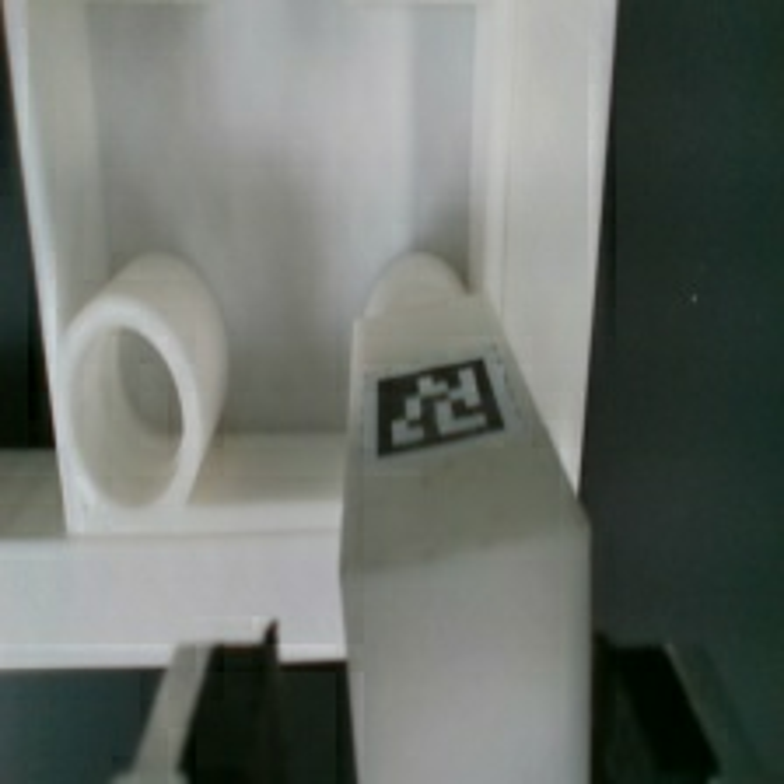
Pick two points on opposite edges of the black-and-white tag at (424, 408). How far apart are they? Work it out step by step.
Physical span ~ 2.4 cm
Endpoints: (366, 421), (506, 391)
Apparent span = sqrt((506 - 366)**2 + (421 - 391)**2) = 143 px
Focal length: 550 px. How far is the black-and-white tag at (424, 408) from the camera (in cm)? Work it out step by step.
Distance from the camera = focal length * physical span / apparent span = 550 * 2.4 / 143 = 9.2 cm
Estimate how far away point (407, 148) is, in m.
0.143
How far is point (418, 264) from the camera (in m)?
0.142
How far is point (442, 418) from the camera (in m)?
0.092
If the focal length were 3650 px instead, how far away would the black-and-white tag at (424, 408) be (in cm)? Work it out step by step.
Distance from the camera = focal length * physical span / apparent span = 3650 * 2.4 / 143 = 61.3 cm
